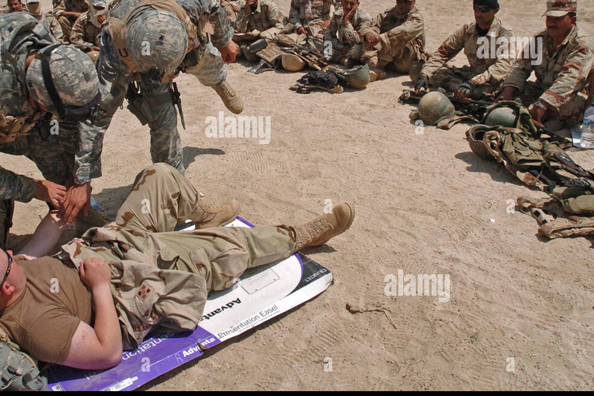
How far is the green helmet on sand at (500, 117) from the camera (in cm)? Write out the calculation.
Edges: (485, 117), (517, 118)
True span ≈ 30.8 cm
Span in pixels = √((517 − 485)² + (118 − 117)²) = 32 px
Focal length ≈ 520 px
Depth = focal length × true span / span in pixels = 520 × 30.8 / 32 = 500.5 cm
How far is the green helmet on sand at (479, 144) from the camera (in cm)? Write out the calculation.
Edges: (481, 124), (481, 157)
True span ≈ 30.9 cm
Span in pixels = 157 − 124 = 33 px
Depth = focal length × true span / span in pixels = 520 × 30.9 / 33 = 486.9 cm
